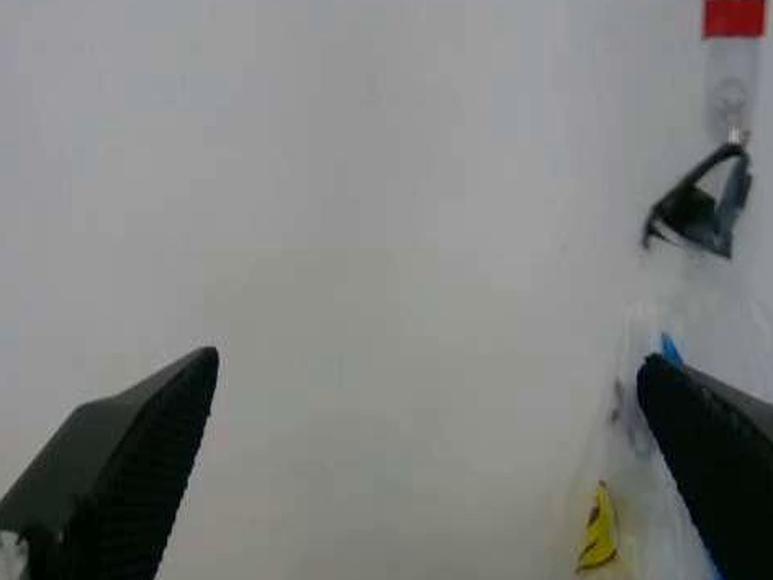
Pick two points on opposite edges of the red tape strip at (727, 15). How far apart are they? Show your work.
Physical size ≈ 5.0 cm
Opposite edges: (702, 16), (764, 14)
Size in the image = √((764 − 702)² + (16 − 14)²) = 62 px
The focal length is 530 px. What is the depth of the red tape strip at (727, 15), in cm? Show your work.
Depth = focal length × physical size ÷ size in the image = 530 × 5.0 ÷ 62 = 42.7 cm
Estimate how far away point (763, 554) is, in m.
0.087
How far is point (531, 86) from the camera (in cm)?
41.5
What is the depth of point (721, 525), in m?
0.098
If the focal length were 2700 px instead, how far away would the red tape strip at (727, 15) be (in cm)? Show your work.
Depth = focal length × physical size ÷ size in the image = 2700 × 5.0 ÷ 62 = 217.7 cm
